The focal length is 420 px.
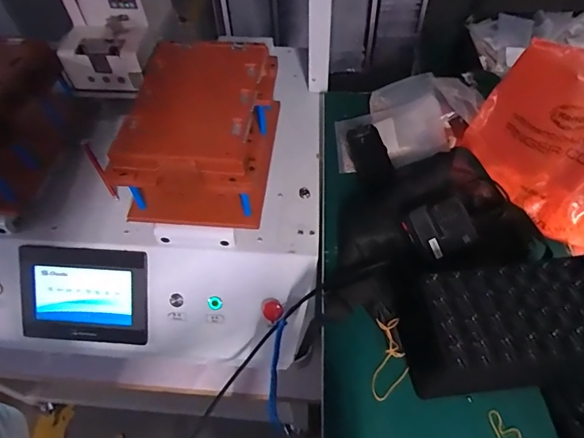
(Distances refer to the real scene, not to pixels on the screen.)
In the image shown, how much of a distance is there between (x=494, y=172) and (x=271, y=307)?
40.0 cm

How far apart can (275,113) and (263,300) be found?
0.32 metres

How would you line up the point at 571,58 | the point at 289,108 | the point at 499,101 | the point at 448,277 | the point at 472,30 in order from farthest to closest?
1. the point at 472,30
2. the point at 289,108
3. the point at 499,101
4. the point at 571,58
5. the point at 448,277

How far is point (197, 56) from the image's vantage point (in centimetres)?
62.0

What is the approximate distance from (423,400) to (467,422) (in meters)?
0.05

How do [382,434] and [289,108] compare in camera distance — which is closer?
[382,434]

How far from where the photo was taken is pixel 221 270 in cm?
63.1

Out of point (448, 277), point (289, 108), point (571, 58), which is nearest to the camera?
point (448, 277)

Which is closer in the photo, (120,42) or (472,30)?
(120,42)

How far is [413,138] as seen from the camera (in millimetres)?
682

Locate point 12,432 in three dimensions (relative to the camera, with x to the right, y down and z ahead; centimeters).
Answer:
(-23.0, 17.6, 34.8)

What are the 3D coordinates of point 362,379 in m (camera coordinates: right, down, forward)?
(0.083, 0.190, 0.502)

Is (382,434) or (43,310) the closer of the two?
(382,434)

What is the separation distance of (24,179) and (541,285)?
0.71 m

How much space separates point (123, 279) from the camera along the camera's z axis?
63.5 cm

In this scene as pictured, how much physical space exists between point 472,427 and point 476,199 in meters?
0.31

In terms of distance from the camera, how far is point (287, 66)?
0.89 m

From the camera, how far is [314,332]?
52.1cm

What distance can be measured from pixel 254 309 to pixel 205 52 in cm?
38.7

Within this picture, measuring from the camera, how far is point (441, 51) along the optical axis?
1.36 metres

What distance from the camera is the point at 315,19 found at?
0.71 m

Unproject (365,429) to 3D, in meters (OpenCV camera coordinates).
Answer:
(0.084, 0.240, 0.482)

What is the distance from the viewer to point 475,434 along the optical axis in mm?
466
